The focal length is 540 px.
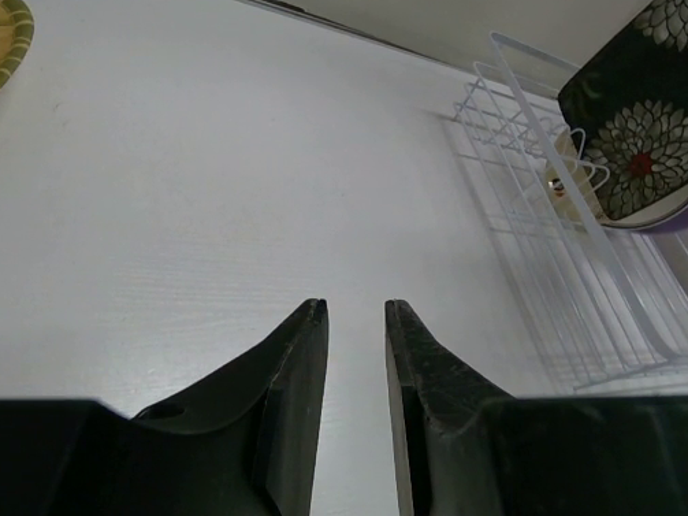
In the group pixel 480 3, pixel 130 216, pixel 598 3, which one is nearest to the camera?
pixel 130 216

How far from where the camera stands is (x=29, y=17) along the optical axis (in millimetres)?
390

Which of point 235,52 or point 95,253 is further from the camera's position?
point 235,52

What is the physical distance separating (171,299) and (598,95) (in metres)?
0.523

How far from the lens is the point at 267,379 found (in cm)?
8.9

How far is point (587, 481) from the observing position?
0.099ft

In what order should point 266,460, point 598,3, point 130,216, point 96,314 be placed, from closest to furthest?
point 266,460 < point 96,314 < point 130,216 < point 598,3

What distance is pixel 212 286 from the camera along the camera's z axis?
377 mm

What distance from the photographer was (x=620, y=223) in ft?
2.045

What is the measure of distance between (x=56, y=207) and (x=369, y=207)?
0.256 meters

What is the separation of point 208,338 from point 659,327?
54.2cm

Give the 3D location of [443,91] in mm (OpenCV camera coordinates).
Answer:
(133, -222, 701)

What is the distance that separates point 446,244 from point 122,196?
294 mm

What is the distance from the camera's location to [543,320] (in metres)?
0.528

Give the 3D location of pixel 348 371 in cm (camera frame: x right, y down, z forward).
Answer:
(0.3, 8.2, 38.9)

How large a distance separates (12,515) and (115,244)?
1.168 feet

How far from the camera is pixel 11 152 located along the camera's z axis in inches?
14.30

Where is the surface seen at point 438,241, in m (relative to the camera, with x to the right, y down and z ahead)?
(0.093, -0.016, 0.520)

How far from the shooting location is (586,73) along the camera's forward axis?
0.615 meters

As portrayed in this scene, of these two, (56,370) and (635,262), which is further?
(635,262)

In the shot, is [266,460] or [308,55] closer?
[266,460]

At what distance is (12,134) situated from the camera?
0.371m

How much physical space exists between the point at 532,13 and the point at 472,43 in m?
0.096
